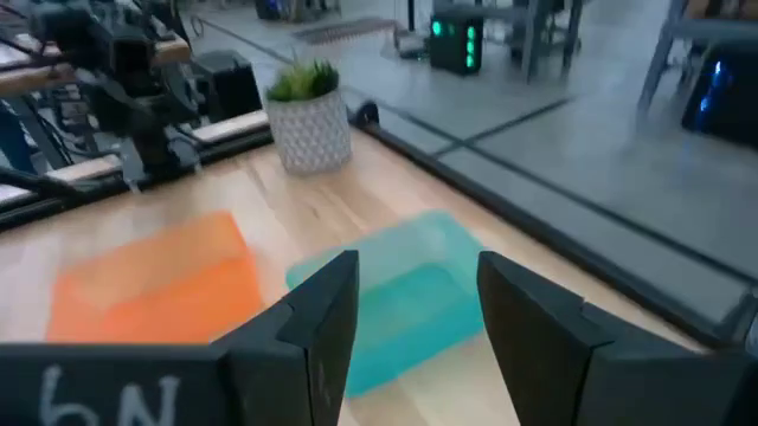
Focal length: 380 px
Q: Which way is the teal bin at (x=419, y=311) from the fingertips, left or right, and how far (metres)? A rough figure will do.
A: 0.03m to the right
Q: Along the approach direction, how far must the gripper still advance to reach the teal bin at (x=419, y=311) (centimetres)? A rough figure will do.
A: 25cm
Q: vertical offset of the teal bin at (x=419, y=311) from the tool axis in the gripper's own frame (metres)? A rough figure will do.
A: 0.19m down
